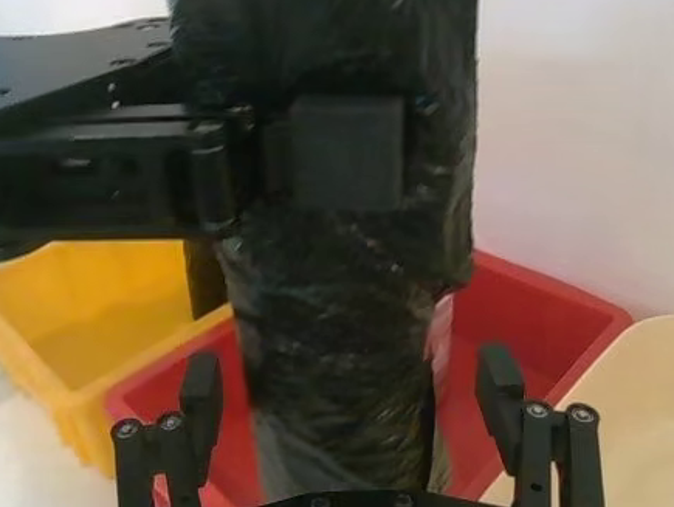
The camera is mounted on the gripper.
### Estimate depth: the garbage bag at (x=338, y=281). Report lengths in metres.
The garbage bag at (x=338, y=281) sits about 0.137 metres away.

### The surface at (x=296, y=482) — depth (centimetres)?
Maybe 15.8 centimetres.

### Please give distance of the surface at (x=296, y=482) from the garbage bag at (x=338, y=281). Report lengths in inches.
They're about 2.3 inches apart.

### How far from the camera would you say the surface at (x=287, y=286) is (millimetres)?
That's 134 millimetres.

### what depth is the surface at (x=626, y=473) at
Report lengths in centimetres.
Depth: 33.5 centimetres.

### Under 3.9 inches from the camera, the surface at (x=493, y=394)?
no

